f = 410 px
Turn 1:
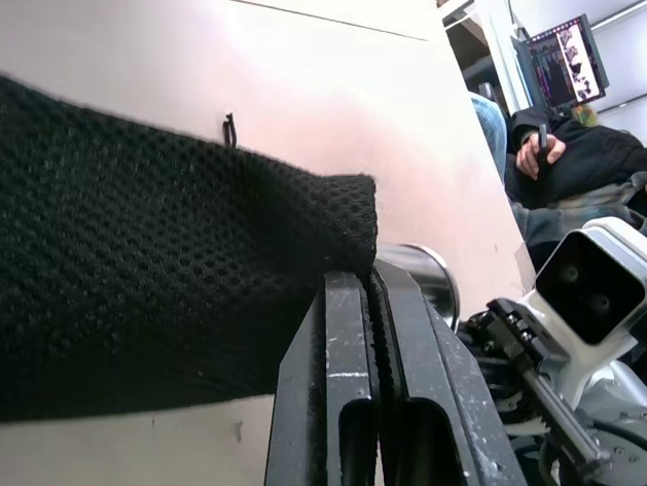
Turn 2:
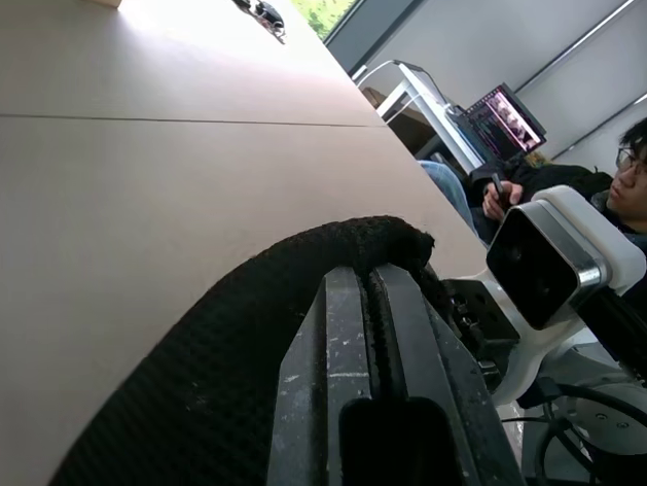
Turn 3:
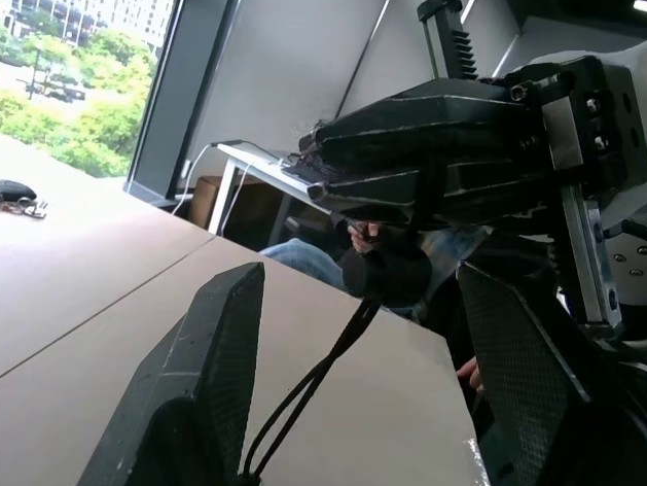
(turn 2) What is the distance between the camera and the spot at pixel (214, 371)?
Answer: 10.3 centimetres
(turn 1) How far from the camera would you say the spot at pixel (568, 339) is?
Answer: 18.2 centimetres
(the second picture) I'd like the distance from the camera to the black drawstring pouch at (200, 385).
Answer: 10.3 centimetres
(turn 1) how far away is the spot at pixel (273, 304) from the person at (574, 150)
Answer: 113.0 centimetres
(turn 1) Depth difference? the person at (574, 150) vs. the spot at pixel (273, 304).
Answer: 90.4 centimetres
